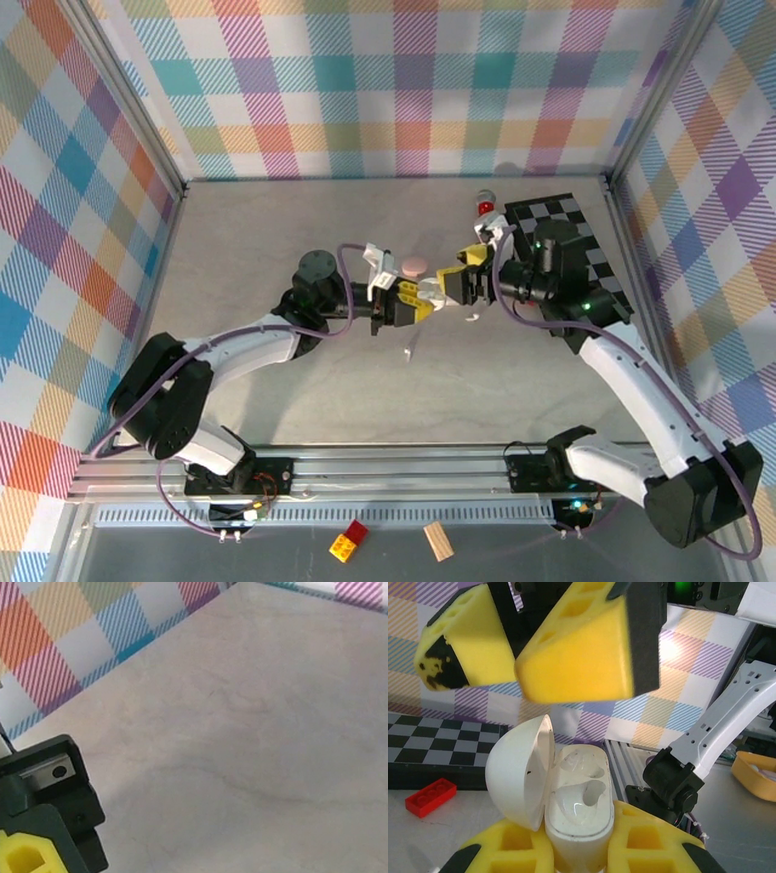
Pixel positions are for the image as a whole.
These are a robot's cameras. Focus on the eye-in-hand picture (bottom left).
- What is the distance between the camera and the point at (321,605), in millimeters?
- 712 millimeters.
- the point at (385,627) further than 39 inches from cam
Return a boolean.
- False
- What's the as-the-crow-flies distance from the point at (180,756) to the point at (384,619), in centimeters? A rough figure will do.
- 35 centimeters.
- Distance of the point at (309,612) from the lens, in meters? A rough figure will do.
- 0.71 meters.
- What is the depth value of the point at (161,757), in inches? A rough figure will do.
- 23 inches.
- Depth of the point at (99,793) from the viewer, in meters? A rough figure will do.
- 0.57 meters.
